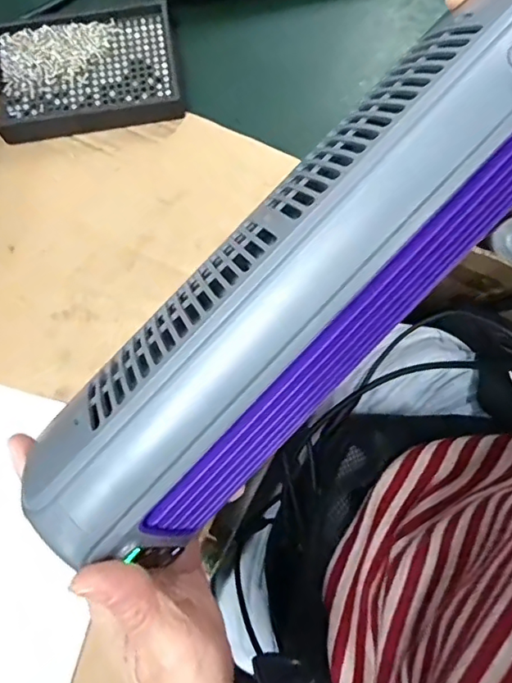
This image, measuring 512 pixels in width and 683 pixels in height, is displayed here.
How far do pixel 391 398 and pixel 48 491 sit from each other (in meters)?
0.379

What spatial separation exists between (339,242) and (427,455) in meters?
0.276

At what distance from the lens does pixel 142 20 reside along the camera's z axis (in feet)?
1.270

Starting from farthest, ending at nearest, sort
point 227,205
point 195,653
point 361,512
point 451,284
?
point 451,284, point 361,512, point 227,205, point 195,653

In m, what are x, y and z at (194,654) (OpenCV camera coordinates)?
(-0.024, 0.124, 0.227)

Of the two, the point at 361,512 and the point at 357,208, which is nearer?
the point at 357,208

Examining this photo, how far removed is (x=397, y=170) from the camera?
0.670 ft

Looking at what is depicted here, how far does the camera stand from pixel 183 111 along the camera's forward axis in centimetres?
39.0

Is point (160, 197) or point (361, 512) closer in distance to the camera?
point (160, 197)

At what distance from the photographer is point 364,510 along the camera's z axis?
43.4 centimetres

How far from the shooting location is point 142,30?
1.270 feet

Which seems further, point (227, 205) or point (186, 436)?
point (227, 205)

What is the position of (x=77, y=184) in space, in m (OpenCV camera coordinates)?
(-0.132, -0.117, 0.392)

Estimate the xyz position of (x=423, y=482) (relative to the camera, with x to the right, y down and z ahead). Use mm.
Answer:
(128, 105, 418)

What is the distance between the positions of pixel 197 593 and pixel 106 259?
225 millimetres

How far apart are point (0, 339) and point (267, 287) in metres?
0.251

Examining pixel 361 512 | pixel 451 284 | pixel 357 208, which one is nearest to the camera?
pixel 357 208

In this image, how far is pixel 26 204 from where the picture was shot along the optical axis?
1.289ft

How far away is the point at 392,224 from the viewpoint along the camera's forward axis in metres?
0.207

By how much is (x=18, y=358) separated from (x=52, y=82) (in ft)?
0.667

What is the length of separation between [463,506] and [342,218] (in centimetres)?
23.7

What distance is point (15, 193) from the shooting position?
0.394m

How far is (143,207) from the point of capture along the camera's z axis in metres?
0.387
